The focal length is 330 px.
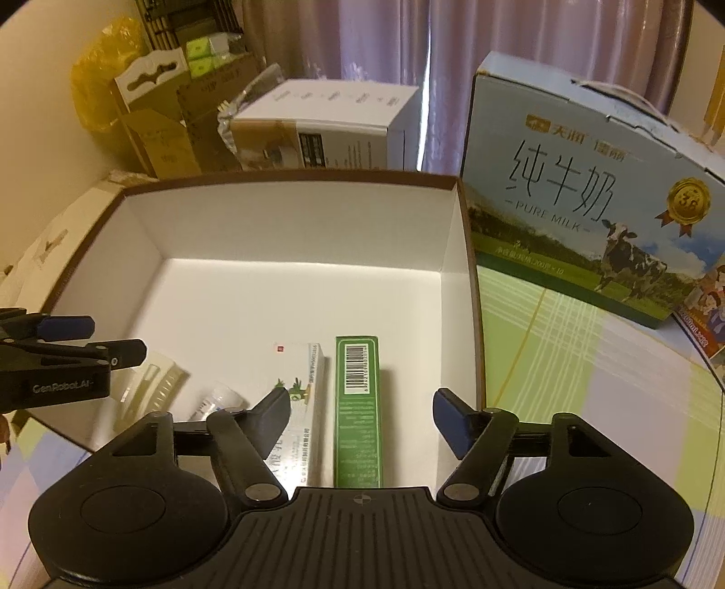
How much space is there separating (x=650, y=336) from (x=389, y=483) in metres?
0.329

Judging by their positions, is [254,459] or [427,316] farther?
[427,316]

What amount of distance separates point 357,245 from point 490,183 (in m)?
0.138

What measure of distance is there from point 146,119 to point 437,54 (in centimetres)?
97.6

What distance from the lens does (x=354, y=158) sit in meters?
0.306

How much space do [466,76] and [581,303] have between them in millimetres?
1081

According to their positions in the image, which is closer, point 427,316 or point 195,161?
point 427,316

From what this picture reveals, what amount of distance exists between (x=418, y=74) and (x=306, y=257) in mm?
1089

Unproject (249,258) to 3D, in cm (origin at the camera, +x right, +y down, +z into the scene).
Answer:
(-12.4, -6.0, 35.6)

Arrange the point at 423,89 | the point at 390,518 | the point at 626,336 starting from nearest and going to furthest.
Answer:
the point at 390,518 < the point at 626,336 < the point at 423,89

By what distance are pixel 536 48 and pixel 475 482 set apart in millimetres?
1278

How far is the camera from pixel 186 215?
308mm

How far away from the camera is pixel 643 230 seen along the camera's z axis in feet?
0.698

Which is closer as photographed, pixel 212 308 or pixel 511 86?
pixel 511 86

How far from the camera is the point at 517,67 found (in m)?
0.204

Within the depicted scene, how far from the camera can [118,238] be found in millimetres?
287

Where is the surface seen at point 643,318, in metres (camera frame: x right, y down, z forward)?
(0.314, 0.005, 0.283)

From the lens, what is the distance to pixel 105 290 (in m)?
0.276

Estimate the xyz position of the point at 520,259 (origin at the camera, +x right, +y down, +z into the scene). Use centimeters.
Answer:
(16.0, -5.4, 31.4)

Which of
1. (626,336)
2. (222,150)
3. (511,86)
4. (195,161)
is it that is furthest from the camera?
(222,150)

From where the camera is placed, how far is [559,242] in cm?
27.4

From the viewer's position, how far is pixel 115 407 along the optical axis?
24.7cm

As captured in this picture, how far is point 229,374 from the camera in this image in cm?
28.7
